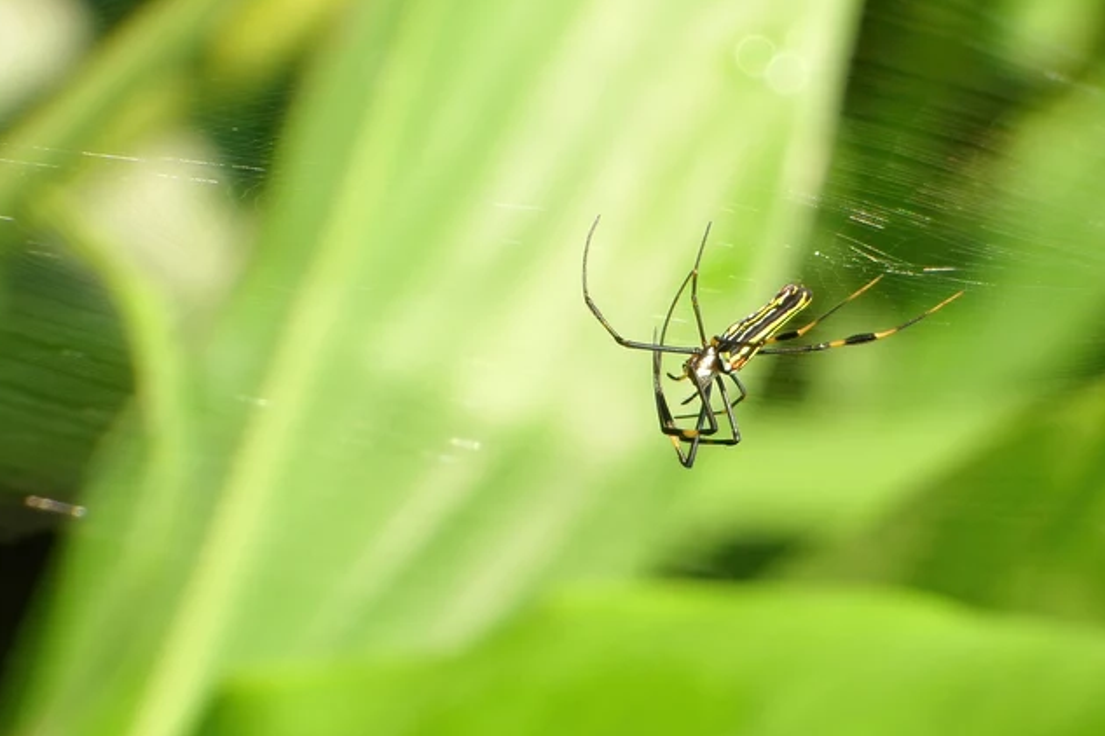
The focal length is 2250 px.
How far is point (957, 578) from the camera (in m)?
0.35
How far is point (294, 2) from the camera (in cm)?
35.1
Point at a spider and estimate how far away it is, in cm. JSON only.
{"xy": [730, 351], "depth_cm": 32.6}
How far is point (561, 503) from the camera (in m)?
0.36
